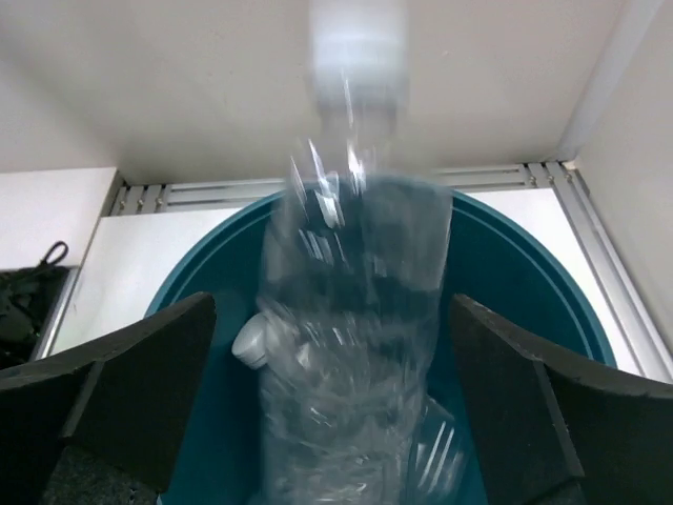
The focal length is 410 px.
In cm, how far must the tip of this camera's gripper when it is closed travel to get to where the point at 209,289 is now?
14.2

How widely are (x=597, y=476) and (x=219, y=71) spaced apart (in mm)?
588

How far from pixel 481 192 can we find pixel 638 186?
206 mm

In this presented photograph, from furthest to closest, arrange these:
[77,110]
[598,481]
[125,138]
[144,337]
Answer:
[125,138], [77,110], [144,337], [598,481]

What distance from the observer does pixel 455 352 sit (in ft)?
0.460

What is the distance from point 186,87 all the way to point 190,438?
47.8cm

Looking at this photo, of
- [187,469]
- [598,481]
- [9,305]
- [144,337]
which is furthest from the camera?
[9,305]

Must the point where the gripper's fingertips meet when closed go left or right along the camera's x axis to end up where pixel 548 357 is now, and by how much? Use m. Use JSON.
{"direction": "right", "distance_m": 0.049}

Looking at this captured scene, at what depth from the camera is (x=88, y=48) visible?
0.510 m

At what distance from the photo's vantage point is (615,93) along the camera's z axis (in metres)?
0.578

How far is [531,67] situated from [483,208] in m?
0.417

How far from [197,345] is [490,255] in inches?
7.87

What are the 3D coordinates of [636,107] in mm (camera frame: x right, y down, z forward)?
(384, -187, 538)

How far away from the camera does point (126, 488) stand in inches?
3.67

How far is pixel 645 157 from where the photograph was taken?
1.724ft

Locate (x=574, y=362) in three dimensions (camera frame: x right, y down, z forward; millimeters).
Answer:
(48, 23, 85)

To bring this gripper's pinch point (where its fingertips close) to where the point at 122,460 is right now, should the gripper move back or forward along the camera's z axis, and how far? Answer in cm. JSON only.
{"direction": "back", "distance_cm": 5.8}

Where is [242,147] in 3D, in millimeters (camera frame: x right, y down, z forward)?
(-163, -160, 648)

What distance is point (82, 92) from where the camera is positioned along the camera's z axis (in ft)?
1.832

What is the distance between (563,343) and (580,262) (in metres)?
0.384

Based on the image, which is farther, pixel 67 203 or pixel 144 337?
pixel 67 203

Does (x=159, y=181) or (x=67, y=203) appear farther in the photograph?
(x=159, y=181)

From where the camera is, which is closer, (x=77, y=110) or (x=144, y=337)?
(x=144, y=337)

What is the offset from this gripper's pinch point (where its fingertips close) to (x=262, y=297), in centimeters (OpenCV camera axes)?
(-5.5, 1.6, 15.3)

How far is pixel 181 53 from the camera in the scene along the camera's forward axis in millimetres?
520

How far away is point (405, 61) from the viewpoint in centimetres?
54.7

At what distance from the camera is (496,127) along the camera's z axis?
64.8 cm
